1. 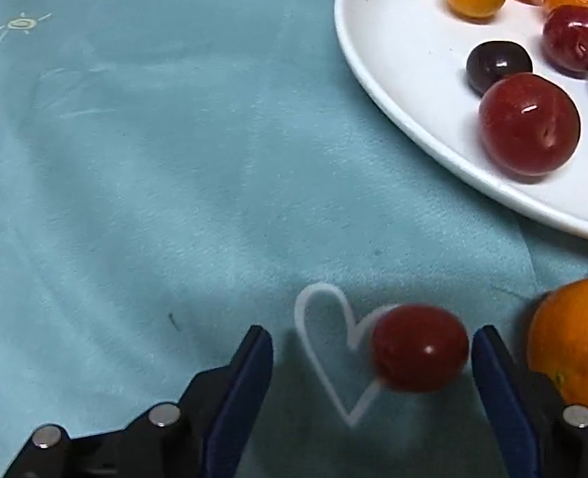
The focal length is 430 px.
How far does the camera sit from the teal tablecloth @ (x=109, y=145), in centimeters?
18.9 cm.
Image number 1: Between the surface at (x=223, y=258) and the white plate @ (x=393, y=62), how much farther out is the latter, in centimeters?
3.0 cm.
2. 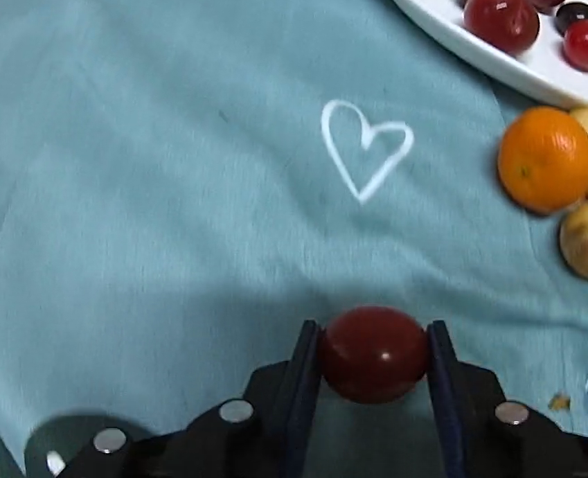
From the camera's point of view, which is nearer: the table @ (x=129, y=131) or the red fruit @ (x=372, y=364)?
The red fruit.
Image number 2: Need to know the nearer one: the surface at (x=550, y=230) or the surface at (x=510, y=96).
The surface at (x=550, y=230).
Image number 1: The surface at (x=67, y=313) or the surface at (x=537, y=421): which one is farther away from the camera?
The surface at (x=67, y=313).
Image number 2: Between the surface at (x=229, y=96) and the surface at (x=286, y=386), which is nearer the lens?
The surface at (x=286, y=386).
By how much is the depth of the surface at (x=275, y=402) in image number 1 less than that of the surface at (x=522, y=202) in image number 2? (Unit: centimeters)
2.8 cm.
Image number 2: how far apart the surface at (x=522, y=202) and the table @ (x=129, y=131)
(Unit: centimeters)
17.6 cm.
